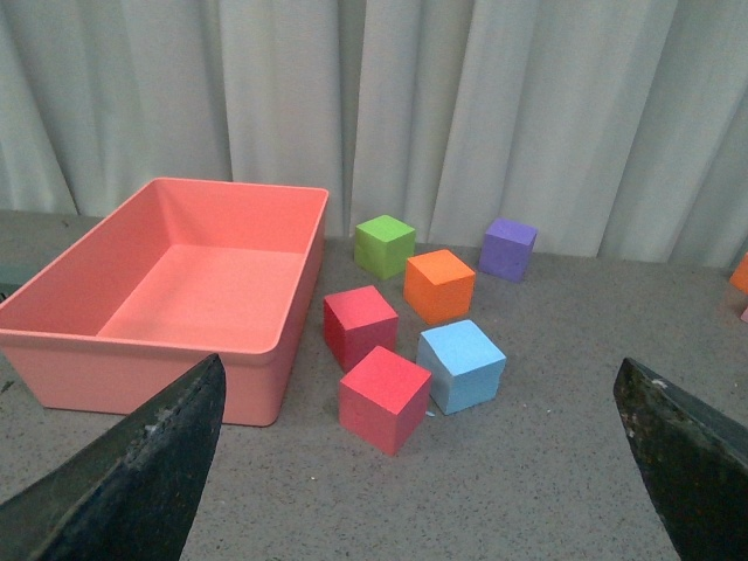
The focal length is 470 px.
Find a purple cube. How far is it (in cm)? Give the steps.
Location: (507, 240)
Edges: (497, 276), (515, 222)
Span in the image = √((515 − 497)² + (276 − 222)²) = 57 px
Physical span ≈ 8.2 cm
Depth = focal length × physical span ÷ span in the image = 470 × 8.2 ÷ 57 = 67.6 cm
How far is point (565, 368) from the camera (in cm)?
51.3
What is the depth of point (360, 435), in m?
0.418
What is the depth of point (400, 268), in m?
0.656
